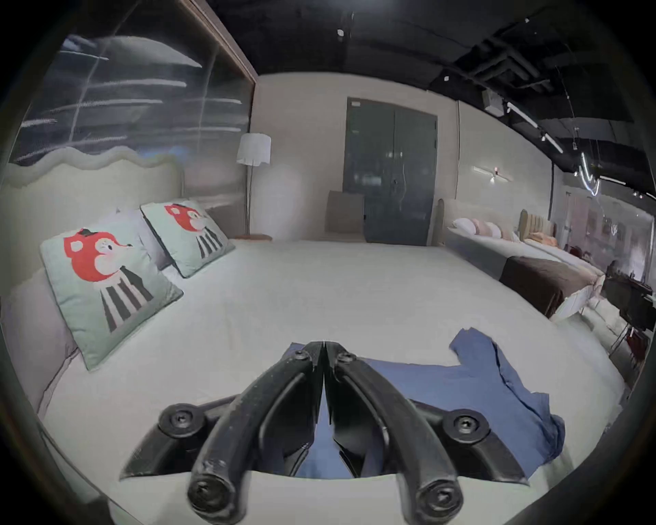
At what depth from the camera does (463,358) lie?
1.112ft

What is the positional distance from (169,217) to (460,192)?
360.8 cm

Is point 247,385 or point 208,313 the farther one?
point 208,313

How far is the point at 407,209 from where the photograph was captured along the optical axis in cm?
274.7

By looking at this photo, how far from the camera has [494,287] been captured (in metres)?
0.699

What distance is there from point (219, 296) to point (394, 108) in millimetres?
3184

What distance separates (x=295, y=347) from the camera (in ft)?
1.292

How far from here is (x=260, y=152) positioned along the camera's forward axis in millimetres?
1747

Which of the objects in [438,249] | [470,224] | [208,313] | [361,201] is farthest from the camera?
[470,224]

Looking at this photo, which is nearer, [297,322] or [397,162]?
[297,322]

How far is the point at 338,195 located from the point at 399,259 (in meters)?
1.136

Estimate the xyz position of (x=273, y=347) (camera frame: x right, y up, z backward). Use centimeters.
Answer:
(-12.2, -18.8, -39.1)

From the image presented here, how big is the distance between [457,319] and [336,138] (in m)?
2.665

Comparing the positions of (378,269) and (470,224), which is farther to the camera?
(470,224)

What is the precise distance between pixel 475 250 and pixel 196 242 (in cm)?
263.7

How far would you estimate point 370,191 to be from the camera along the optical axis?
2.636 metres

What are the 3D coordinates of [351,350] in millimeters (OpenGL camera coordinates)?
(51, -193, -396)

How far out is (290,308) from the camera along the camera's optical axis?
0.536 meters

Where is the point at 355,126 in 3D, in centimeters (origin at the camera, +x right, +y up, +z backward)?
(38.5, 191.3, -229.3)

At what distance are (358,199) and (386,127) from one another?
1501mm

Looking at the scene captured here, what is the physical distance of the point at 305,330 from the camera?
453 millimetres

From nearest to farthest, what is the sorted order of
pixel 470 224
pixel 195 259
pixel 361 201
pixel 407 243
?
pixel 195 259, pixel 361 201, pixel 470 224, pixel 407 243

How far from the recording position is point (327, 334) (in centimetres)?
44.4
